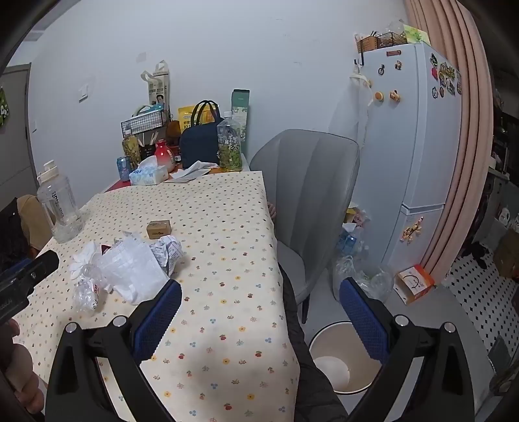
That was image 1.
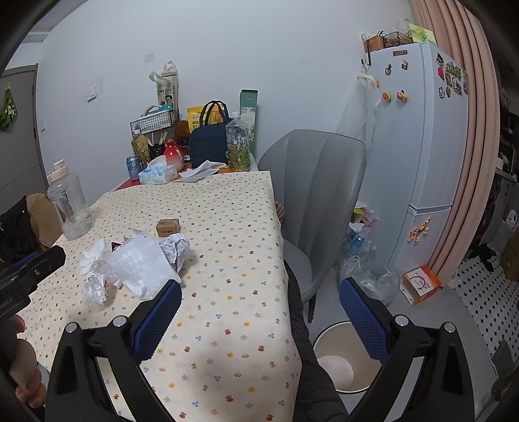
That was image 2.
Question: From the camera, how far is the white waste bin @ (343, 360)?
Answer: approx. 567 mm

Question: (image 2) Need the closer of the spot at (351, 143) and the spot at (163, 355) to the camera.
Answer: the spot at (163, 355)

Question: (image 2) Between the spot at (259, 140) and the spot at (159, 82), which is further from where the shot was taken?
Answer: the spot at (259, 140)

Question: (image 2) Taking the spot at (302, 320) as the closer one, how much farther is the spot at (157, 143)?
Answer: approx. 465 mm

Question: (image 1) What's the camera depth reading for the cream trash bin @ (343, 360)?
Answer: approx. 564 mm

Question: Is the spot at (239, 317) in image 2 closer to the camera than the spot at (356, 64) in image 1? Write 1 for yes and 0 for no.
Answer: 1

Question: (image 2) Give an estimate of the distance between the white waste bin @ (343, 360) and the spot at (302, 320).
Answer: approx. 376 mm

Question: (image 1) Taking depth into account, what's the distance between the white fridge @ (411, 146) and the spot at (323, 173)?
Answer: approx. 537 mm

